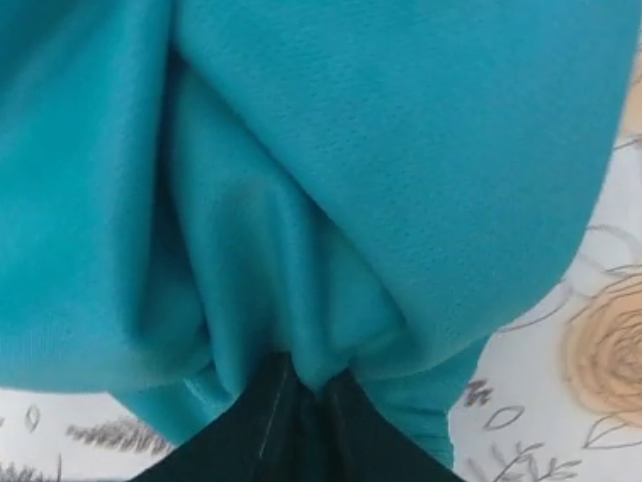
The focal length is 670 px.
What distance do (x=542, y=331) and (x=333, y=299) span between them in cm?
4.9

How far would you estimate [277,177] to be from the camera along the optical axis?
12.1 cm

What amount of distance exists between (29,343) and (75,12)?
0.06 metres

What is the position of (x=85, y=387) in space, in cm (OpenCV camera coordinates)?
(-4.8, 3.0, 13.3)

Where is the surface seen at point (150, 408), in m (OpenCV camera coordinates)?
(-0.039, 0.038, 0.149)

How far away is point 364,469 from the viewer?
8.2cm

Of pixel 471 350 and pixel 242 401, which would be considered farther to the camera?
pixel 471 350

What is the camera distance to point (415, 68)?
0.373 ft

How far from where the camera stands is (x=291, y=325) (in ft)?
0.42

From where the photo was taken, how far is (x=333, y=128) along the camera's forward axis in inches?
4.53

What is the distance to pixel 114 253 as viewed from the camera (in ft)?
0.38

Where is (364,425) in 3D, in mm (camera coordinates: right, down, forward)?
(7, 28, 100)

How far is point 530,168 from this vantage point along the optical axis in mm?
118

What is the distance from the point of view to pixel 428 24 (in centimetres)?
11.2

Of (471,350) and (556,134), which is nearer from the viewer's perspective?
(556,134)

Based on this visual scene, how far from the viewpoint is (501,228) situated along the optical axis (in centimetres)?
12.0

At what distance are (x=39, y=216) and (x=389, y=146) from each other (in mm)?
63

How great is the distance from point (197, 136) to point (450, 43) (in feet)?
0.15

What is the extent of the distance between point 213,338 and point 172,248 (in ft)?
0.07

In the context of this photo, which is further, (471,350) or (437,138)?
(471,350)
